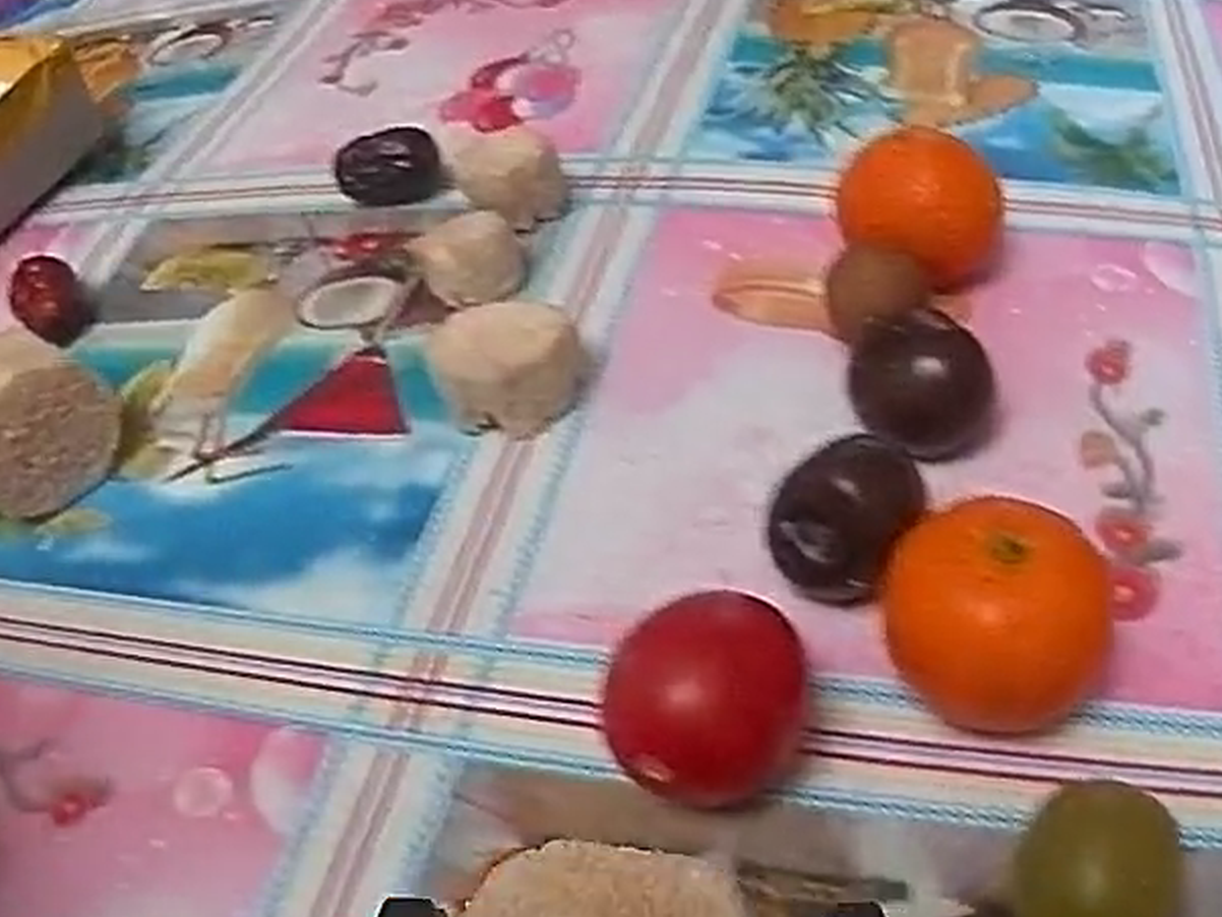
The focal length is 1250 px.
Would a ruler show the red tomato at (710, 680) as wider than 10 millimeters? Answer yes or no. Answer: yes
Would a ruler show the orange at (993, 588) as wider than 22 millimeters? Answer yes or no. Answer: yes
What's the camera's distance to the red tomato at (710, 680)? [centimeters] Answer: Maybe 16.8 centimeters.
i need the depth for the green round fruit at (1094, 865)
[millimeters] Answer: Looks like 148 millimeters.
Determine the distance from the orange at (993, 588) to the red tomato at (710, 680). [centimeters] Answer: I get 4.2 centimeters.
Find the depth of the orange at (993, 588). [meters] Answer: Looks like 0.168 meters.
